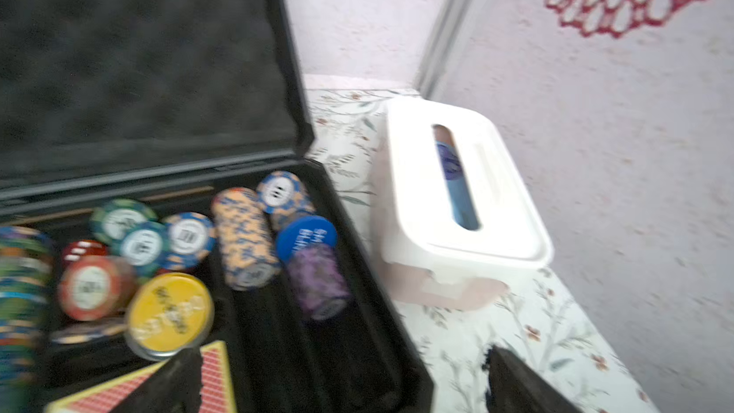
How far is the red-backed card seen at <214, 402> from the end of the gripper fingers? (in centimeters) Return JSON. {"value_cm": 13.0}
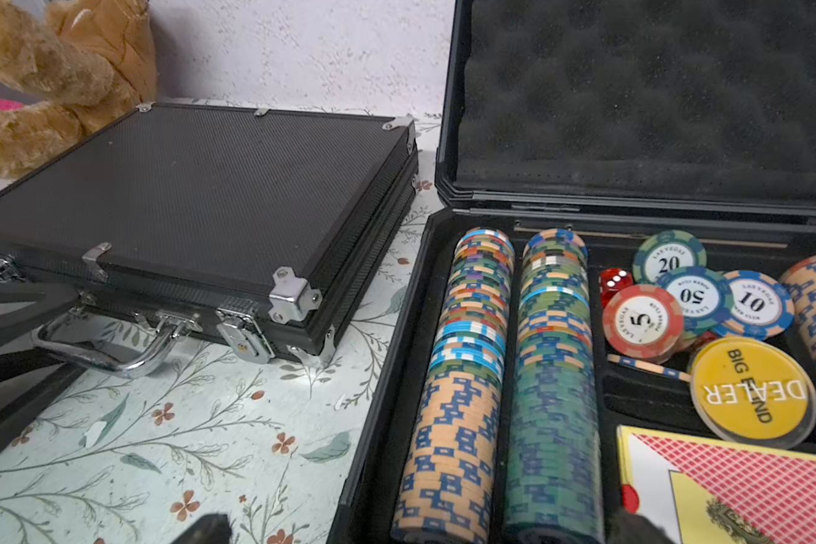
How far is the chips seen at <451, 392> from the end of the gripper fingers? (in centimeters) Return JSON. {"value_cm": 9.7}
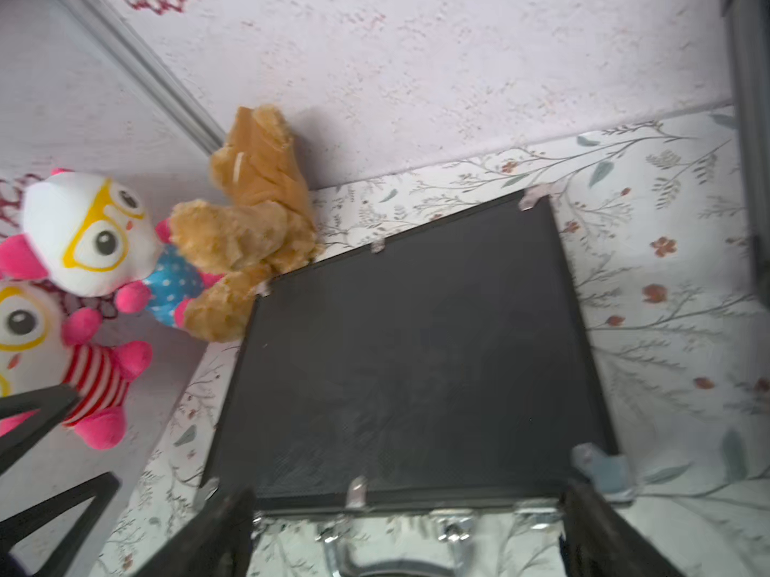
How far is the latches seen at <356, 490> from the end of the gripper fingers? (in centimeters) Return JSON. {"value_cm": 14.5}
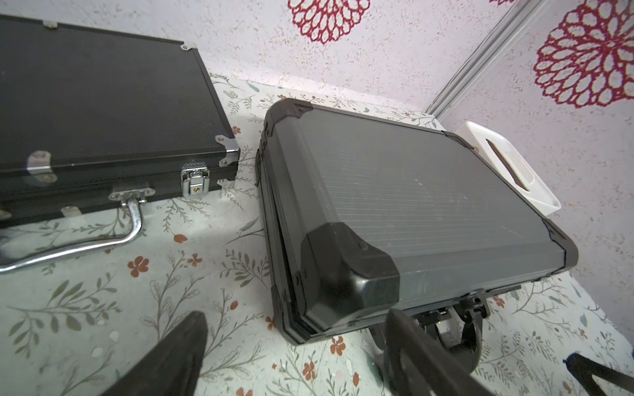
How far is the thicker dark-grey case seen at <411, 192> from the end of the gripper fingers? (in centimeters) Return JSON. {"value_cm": 16.0}
